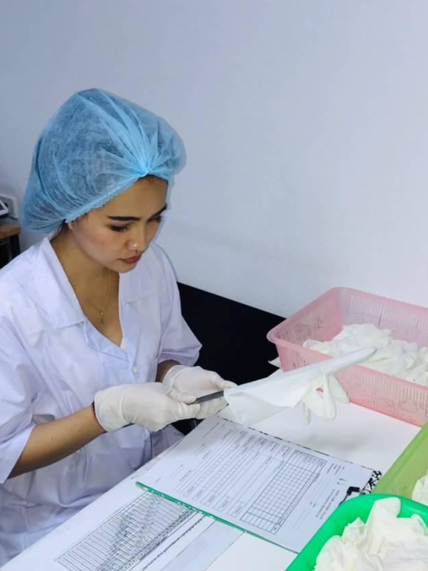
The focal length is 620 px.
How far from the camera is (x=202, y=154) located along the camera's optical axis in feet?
6.21

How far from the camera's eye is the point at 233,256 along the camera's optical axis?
1.93 metres

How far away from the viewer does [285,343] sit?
144 centimetres

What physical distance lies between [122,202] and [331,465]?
0.64 meters

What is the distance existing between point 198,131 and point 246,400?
987 millimetres

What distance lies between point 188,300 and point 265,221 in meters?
0.42

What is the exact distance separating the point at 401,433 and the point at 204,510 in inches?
18.9

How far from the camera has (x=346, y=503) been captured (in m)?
0.85

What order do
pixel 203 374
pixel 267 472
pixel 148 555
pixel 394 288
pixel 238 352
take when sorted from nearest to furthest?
pixel 148 555, pixel 267 472, pixel 203 374, pixel 394 288, pixel 238 352

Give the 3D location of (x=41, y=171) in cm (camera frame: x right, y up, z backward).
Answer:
(-34, 22, -124)

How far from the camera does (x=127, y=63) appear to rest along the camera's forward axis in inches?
78.6

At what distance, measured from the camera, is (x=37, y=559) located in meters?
0.96

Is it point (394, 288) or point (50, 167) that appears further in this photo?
point (394, 288)

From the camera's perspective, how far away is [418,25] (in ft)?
4.65

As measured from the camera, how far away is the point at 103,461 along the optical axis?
139 centimetres

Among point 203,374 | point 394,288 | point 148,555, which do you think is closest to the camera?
point 148,555

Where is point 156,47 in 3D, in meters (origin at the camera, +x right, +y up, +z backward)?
(-0.17, 0.71, -1.90)

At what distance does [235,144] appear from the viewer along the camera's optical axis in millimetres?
1810

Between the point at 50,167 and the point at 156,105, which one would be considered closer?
the point at 50,167

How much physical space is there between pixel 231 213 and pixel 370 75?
57 cm

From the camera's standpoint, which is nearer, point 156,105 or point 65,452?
point 65,452

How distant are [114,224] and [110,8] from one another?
3.49 ft

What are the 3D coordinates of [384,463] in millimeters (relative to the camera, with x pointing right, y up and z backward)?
(329, -345, -1187)
